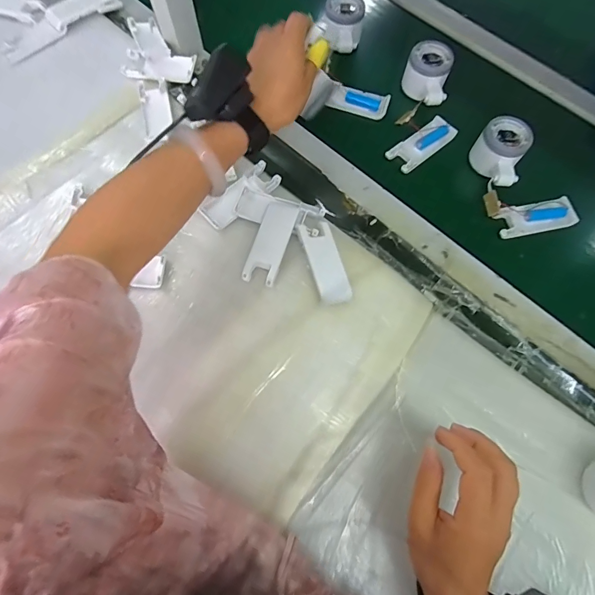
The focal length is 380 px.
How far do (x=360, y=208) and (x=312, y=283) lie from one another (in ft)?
0.435

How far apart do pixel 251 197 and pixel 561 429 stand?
1.401 feet

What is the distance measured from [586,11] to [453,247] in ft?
1.981

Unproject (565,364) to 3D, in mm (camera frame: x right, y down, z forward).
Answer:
(298, 74, 419)

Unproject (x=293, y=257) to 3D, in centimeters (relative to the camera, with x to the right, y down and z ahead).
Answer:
(-0.5, -4.6, 43.3)

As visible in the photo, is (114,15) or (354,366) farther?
(114,15)

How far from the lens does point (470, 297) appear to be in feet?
1.455

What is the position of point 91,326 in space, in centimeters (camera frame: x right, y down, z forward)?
(-12.9, 1.8, 23.5)

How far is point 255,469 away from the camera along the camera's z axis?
36.6cm

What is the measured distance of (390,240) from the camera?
0.469 metres

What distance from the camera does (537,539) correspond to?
36.2 cm

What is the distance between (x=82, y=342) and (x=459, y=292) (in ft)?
1.282

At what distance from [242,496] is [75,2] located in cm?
72.5

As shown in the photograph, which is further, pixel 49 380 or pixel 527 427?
pixel 527 427

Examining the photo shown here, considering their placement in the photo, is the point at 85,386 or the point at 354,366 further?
the point at 354,366

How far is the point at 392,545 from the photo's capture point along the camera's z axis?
1.173ft

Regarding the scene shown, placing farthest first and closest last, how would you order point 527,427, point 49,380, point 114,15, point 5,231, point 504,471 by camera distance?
point 114,15
point 5,231
point 527,427
point 504,471
point 49,380

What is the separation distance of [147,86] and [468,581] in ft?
2.117

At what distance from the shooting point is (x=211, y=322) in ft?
1.375

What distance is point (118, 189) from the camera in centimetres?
29.8

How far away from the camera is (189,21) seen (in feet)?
1.698

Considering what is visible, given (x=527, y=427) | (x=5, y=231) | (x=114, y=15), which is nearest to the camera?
(x=527, y=427)

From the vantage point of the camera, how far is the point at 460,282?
448 millimetres
